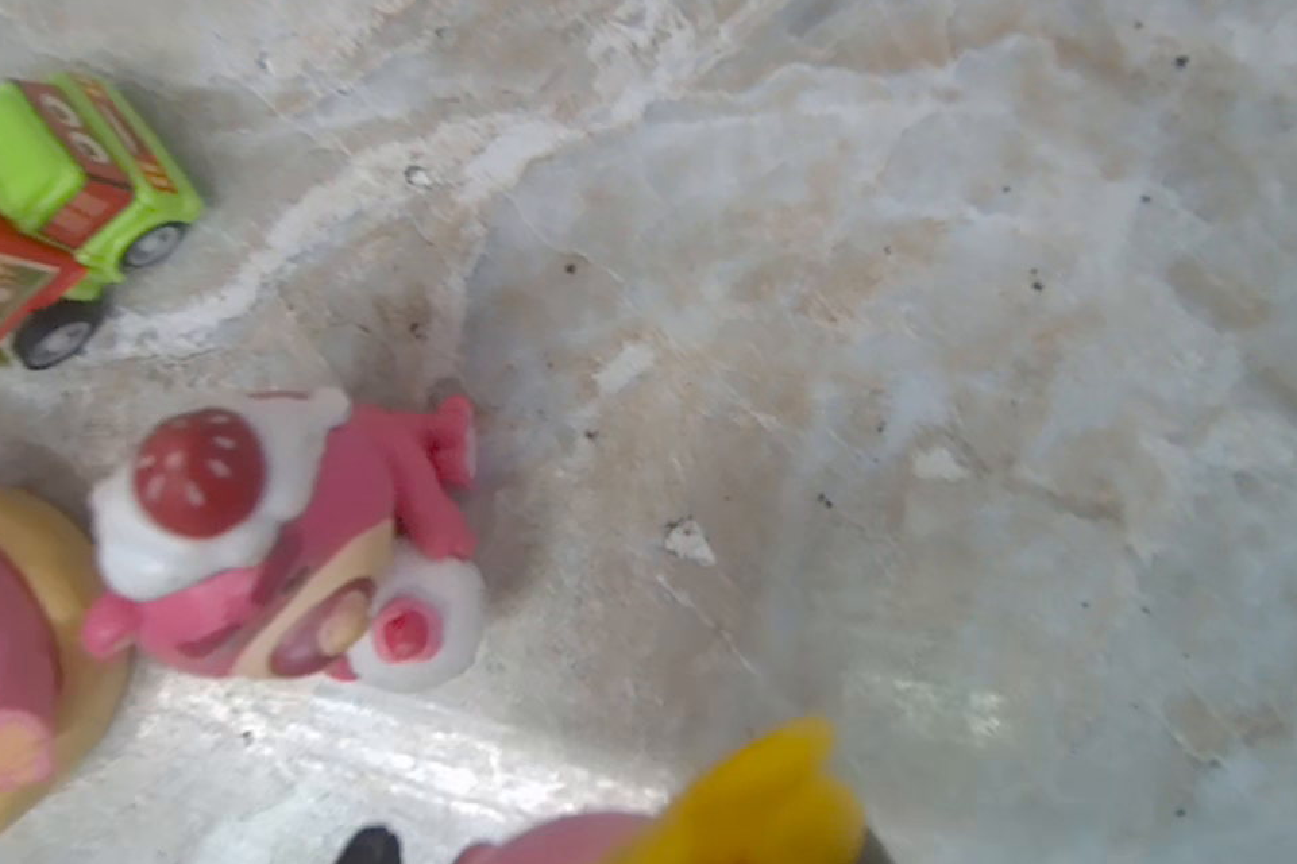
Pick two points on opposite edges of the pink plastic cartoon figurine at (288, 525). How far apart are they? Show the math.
Actual size ~ 3.3 cm
Edge pixels: (279, 676), (297, 394)
Size in pixels = sqrt((297 - 279)**2 + (676 - 394)**2) = 283 px
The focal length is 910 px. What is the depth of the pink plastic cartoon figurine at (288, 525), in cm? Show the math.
Distance from the camera = focal length * actual size / size in pixels = 910 * 3.3 / 283 = 10.6 cm
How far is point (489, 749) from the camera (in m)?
0.15
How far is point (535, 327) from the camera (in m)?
0.15
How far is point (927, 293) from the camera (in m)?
0.15
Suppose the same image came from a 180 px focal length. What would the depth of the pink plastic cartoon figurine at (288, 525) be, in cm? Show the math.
Distance from the camera = focal length * actual size / size in pixels = 180 * 3.3 / 283 = 2.1 cm
